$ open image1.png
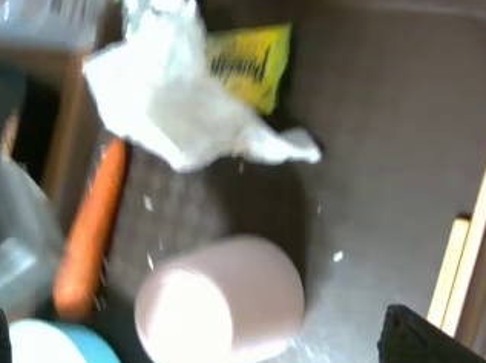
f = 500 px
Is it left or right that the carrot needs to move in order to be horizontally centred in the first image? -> right
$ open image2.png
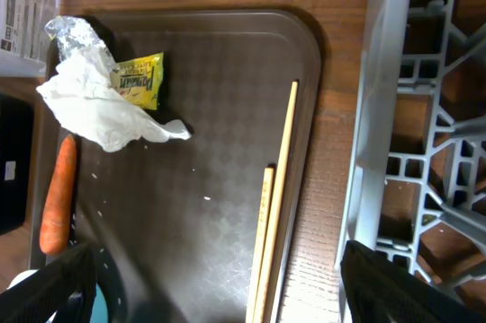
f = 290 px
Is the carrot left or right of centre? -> left
